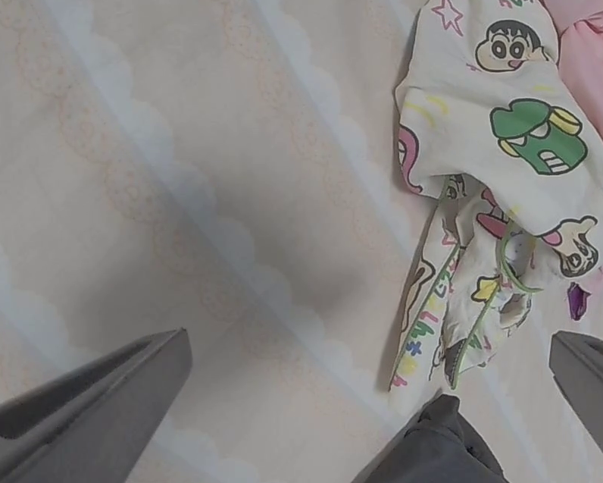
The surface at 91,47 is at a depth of 125 millimeters.
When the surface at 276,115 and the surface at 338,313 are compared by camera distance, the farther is the surface at 338,313.
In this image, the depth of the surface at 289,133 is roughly 173 millimeters.
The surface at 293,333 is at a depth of 192 millimeters.
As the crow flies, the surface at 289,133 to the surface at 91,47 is 89 millimeters.
